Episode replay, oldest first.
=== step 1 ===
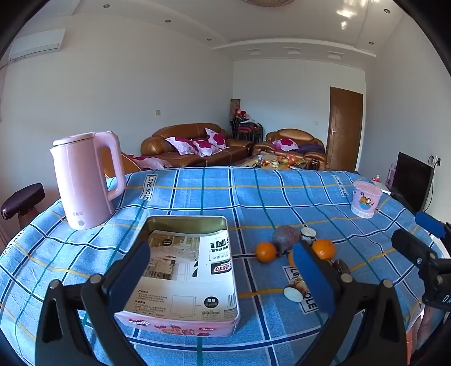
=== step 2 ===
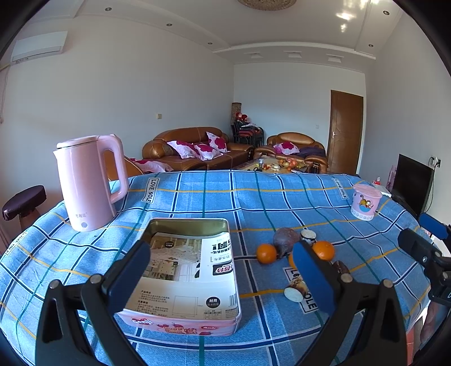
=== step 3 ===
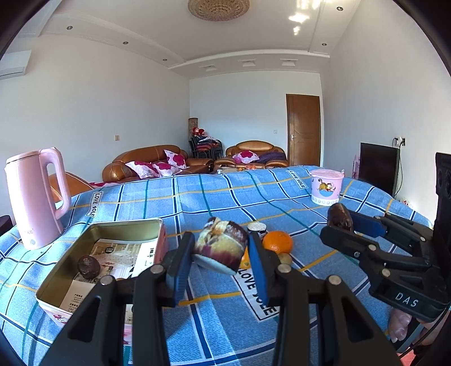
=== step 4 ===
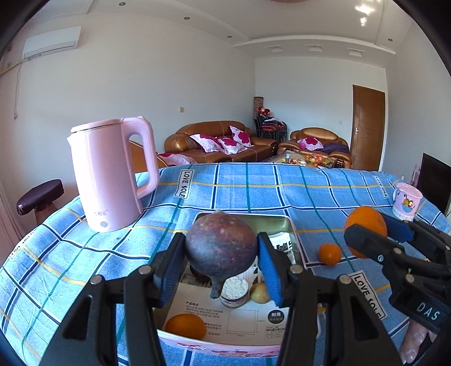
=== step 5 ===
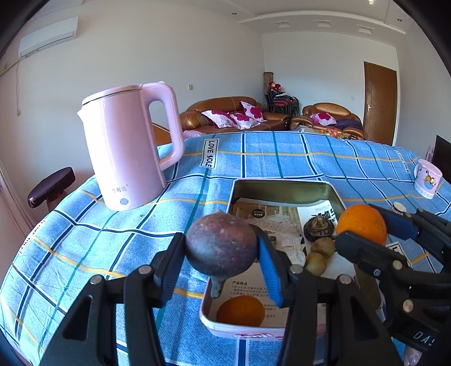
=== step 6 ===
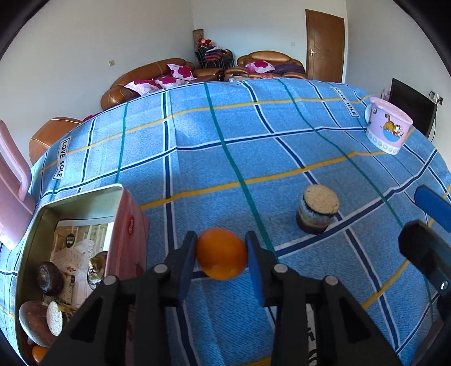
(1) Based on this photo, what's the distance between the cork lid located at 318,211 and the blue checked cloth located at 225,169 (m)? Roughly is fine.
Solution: 0.1
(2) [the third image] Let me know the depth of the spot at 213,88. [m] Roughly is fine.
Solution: 4.1
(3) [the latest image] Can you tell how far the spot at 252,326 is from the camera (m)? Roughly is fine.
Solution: 0.1
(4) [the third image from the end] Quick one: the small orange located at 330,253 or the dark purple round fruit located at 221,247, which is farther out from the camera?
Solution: small orange
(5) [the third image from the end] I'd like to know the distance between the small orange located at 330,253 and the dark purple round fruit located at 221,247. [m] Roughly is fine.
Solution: 0.2
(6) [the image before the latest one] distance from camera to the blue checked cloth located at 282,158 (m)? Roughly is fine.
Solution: 0.4
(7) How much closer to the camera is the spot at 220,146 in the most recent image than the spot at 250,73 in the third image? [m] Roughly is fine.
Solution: 3.5
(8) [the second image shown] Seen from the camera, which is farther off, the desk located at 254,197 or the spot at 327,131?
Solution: spot at 327,131
